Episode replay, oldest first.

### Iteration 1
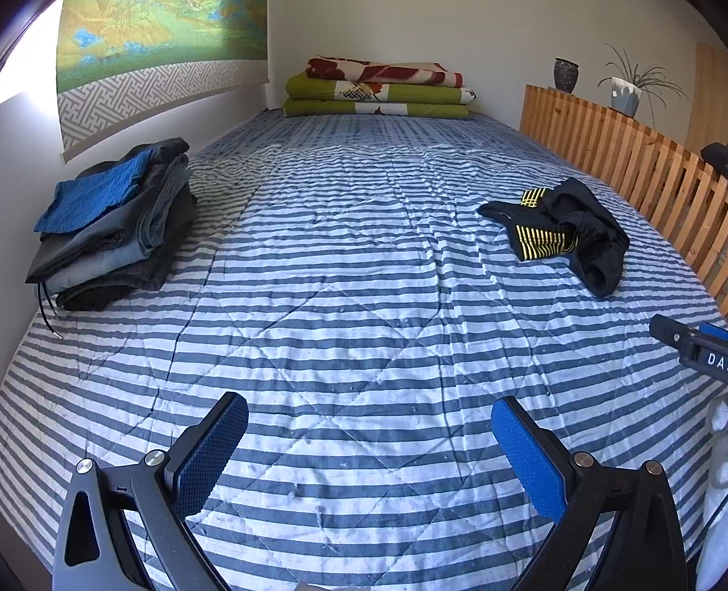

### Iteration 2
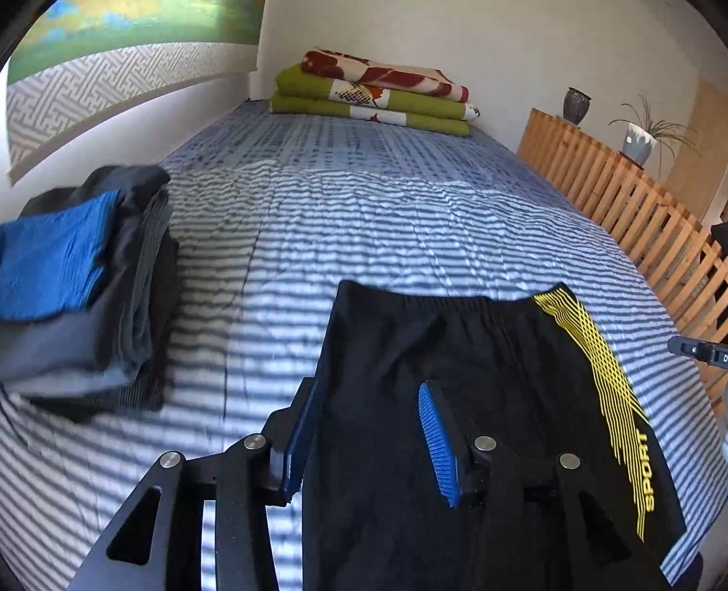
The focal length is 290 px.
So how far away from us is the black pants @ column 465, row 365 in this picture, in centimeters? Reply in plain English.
29.3 cm.
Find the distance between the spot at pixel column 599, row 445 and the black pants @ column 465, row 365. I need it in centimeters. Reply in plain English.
21.3 cm
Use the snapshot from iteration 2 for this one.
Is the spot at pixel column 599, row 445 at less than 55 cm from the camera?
yes
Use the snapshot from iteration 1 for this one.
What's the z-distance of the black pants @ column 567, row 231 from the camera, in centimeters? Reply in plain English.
That's 31.5 cm.
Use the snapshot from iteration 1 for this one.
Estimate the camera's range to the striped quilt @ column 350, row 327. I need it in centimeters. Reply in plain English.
The striped quilt @ column 350, row 327 sits about 26.6 cm away.
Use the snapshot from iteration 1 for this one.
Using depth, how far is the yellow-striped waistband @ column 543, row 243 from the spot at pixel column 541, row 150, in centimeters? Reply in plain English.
Looks like 88.9 cm.
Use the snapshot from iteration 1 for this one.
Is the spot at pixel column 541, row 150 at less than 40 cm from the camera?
no
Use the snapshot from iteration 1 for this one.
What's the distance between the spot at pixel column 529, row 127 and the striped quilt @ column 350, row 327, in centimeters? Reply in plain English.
It's about 144.4 cm.
